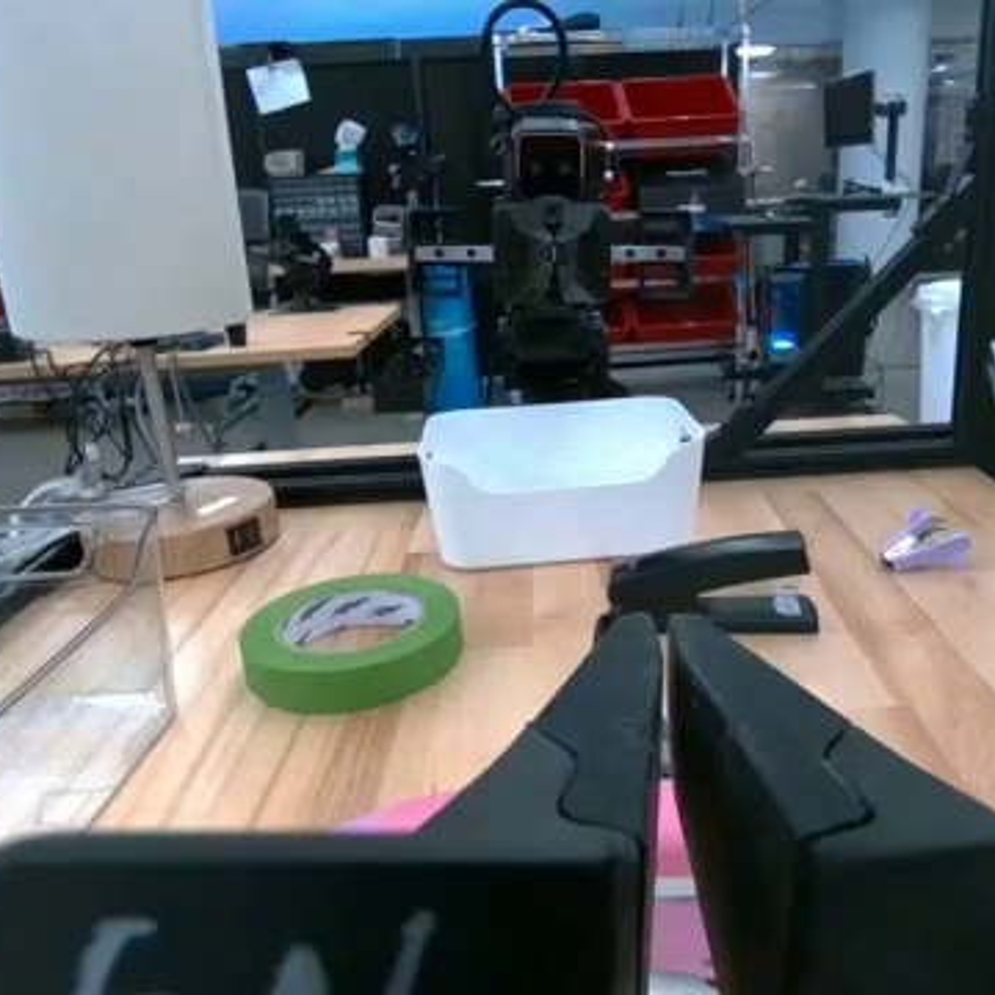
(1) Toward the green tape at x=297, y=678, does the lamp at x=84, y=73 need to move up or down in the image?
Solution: down
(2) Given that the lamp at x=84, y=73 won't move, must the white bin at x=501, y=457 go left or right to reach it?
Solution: left
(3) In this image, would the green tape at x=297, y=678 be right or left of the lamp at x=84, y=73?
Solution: right
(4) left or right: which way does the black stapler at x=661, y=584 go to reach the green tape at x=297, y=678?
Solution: left
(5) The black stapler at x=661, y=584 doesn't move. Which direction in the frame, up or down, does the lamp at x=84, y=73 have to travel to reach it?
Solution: down
